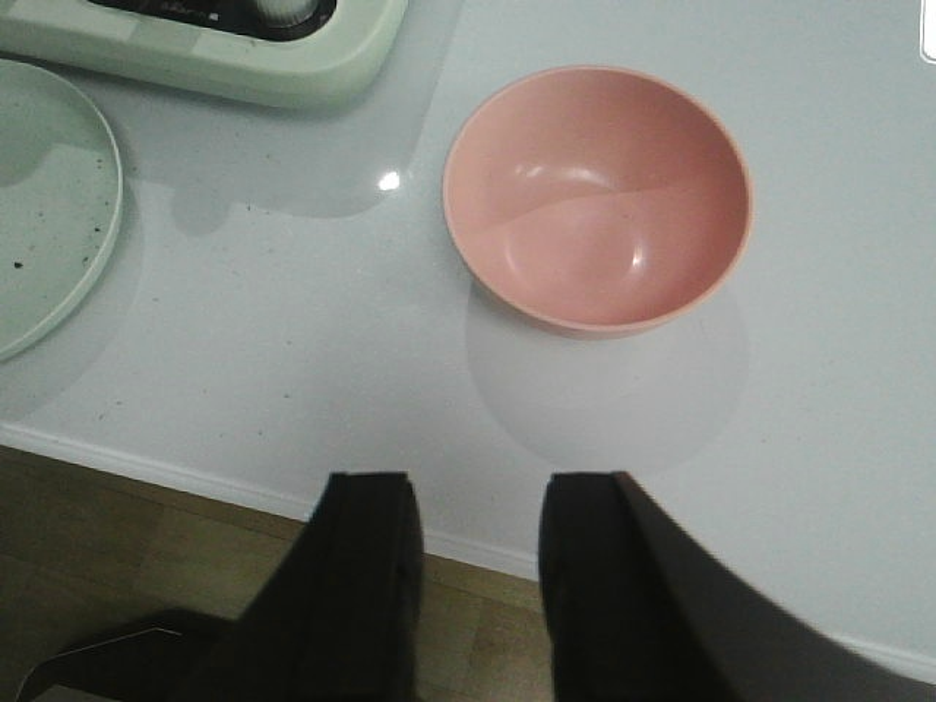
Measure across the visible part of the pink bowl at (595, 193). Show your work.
True size ≈ 13.2 cm
Opposite edges: (471, 115), (720, 281)
Size in the image = √((720 − 471)² + (281 − 115)²) = 299 px
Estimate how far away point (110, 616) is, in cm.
102.2
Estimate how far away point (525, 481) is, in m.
0.327
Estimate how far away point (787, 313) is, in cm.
35.6
